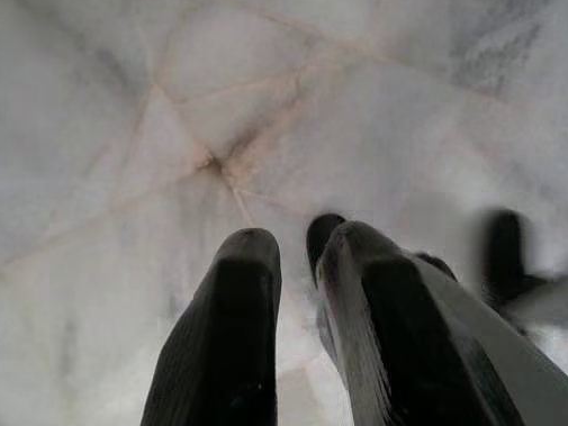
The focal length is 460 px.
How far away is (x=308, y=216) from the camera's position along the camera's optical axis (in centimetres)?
64.6

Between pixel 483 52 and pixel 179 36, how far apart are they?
1.389ft

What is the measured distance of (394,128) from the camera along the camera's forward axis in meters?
0.641

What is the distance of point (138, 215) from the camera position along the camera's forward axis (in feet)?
2.121

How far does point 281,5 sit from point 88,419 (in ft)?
2.169

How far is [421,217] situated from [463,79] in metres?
0.200

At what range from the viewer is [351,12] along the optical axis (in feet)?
2.081

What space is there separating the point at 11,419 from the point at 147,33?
1.978 ft

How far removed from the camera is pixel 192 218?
2.120 ft

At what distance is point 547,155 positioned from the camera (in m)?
0.644

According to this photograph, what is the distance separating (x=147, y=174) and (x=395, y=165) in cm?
34.9

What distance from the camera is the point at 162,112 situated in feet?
2.103

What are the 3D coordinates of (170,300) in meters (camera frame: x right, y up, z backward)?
(-0.163, -0.126, -0.651)

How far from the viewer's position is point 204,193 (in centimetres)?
64.5

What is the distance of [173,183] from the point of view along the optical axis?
645 mm

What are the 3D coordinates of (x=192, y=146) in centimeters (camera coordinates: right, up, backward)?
(-12.9, 9.4, -64.3)

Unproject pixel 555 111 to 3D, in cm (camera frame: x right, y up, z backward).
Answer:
(37.4, 14.0, -64.1)

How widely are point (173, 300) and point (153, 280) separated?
41 millimetres
